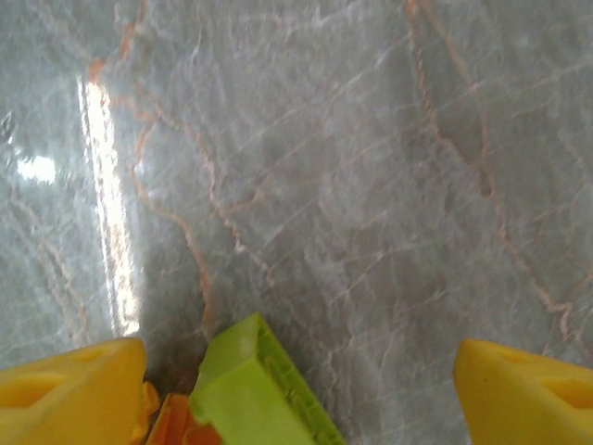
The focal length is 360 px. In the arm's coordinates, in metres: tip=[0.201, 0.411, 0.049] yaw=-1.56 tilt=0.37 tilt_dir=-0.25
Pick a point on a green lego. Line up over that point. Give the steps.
Green lego: at (255, 389)
Going straight down, the gripper lands at: (292, 312)
Gap right in the picture ≈ -0.012 m
Gap up in the picture ≈ -0.010 m
Picture right, in the arm's axes = (cos(yaw), sin(yaw)) = (cos(-1.56), sin(-1.56)) = (0.011, -1.000)
Picture up, in the arm's axes = (-sin(yaw), cos(yaw)) = (1.000, 0.011)
Move = gap right × picture right + gap up × picture up = -0.012 × (0.011, -1.000) + (-0.010) × (1.000, 0.011) = (-0.010, 0.012) m
Target = tip + move = (0.201, 0.411) + (-0.010, 0.012) = (0.191, 0.423) m
Length of the move = √((-0.010)² + 0.012²) = 0.016 m
Lined up to begin with (within 0.02 m)? 0.016 < 0.02, so yes
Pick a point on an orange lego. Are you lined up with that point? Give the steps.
Orange lego: at (171, 425)
Going straight down, the gripper lands at: (292, 312)
Gap right in the picture ≈ -0.039 m
Gap up in the picture ≈ -0.033 m
Picture right, in the arm's axes = (cos(yaw), sin(yaw)) = (cos(-1.56), sin(-1.56)) = (0.011, -1.000)
Picture up, in the arm's axes = (-sin(yaw), cos(yaw)) = (1.000, 0.011)
Move = gap right × picture right + gap up × picture up = -0.039 × (0.011, -1.000) + (-0.033) × (1.000, 0.011) = (-0.033, 0.039) m
Target = tip + move = (0.201, 0.411) + (-0.033, 0.039) = (0.168, 0.450) m
Length of the move = √((-0.033)² + 0.039²) = 0.051 m
Lined up (within 0.02 m)? 0.051 ≥ 0.02, so no
